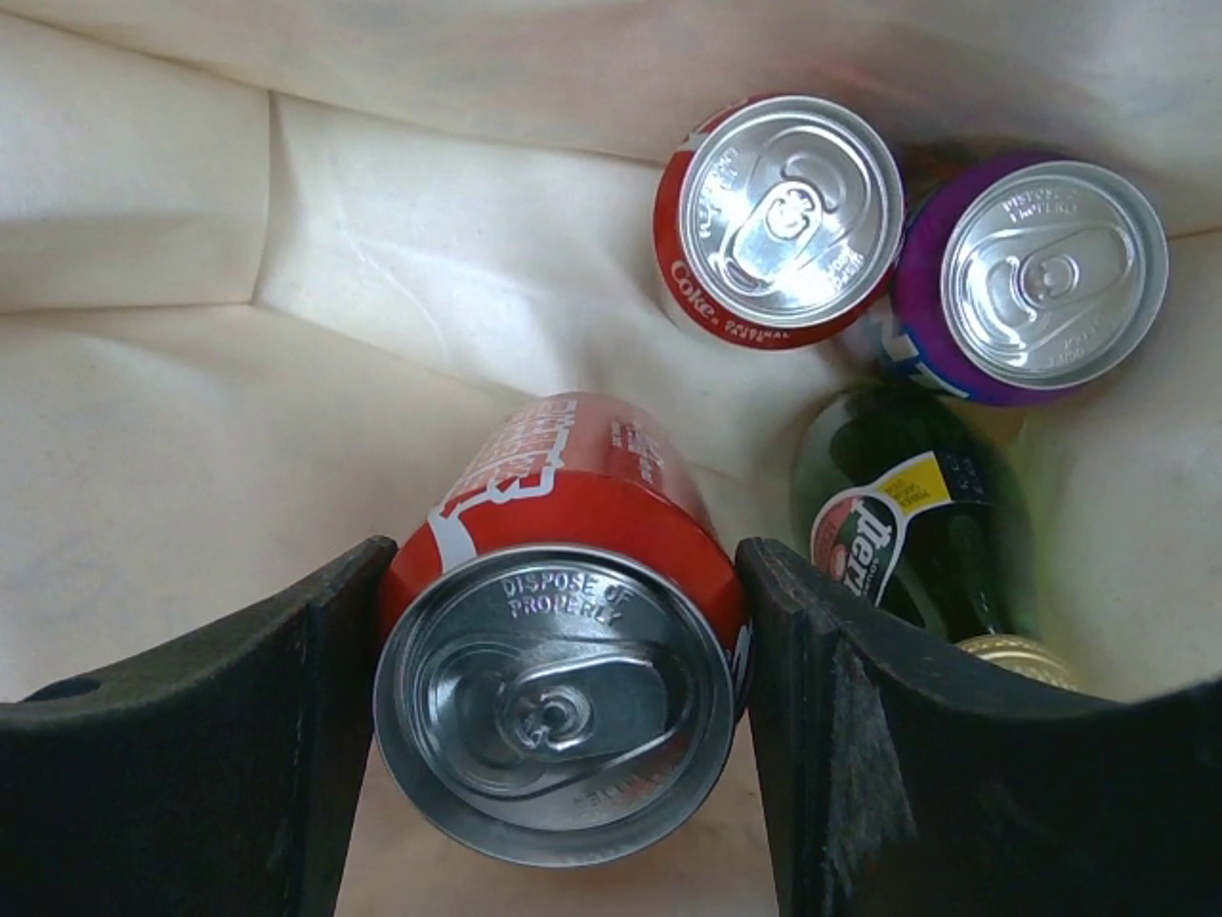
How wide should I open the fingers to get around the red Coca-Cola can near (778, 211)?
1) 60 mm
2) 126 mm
1)
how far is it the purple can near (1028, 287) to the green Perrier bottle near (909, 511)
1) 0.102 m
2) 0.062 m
2)
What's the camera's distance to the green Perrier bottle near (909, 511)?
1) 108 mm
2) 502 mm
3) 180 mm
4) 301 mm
3)
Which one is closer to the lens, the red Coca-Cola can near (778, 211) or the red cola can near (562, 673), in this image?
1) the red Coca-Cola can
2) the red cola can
2)
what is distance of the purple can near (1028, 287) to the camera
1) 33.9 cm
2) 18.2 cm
2)
